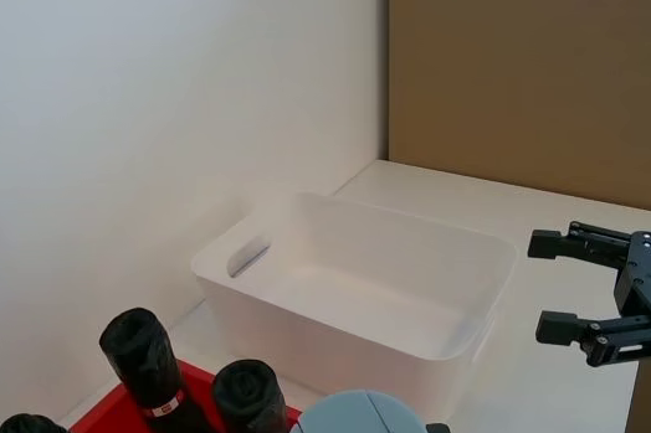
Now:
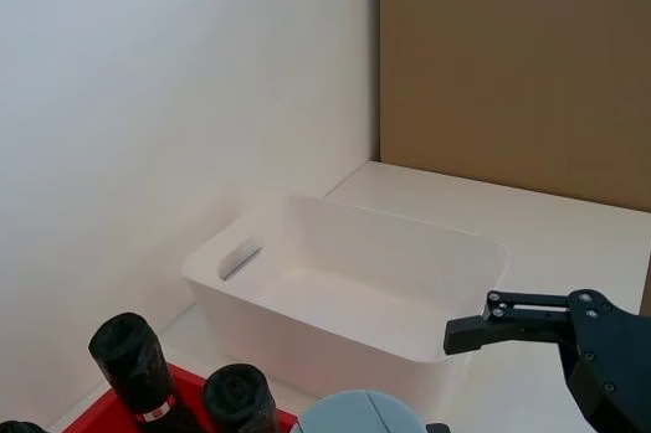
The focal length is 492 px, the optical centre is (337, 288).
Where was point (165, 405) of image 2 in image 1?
[174, 400]
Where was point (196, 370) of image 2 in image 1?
[205, 366]
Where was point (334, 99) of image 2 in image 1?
[343, 97]
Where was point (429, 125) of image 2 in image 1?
[438, 124]
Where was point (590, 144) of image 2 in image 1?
[601, 143]
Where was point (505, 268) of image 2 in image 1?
[514, 267]
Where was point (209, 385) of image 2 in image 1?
[218, 380]
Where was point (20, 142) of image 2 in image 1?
[33, 138]
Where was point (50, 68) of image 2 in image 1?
[63, 65]
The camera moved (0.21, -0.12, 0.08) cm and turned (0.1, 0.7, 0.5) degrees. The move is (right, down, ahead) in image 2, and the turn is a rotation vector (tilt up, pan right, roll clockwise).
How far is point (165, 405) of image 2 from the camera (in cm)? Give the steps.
Same point in image 1: (174, 400)
Lens distortion: small
Corrected for the turn = (174, 400) rotated by (-0.1, -0.7, -0.5) degrees = (168, 403)
Disparity in x = 168 − 165 = 3 px, too small to triangulate
Estimated depth ≈ 39.3 cm
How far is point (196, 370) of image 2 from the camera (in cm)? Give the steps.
Same point in image 1: (205, 366)
Lens distortion: small
Corrected for the turn = (205, 366) rotated by (-0.1, -0.7, -0.5) degrees = (199, 368)
Disparity in x = 199 − 196 = 3 px, too small to triangulate
Estimated depth ≈ 54.7 cm
